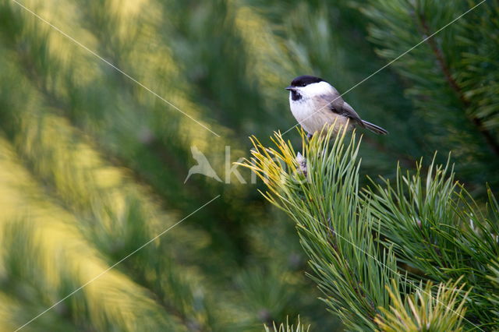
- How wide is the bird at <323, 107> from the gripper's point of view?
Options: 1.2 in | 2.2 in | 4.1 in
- 2.2 in
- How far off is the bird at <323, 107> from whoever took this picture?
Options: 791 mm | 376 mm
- 791 mm
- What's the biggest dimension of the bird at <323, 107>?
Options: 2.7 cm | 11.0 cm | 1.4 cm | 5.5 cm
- 11.0 cm
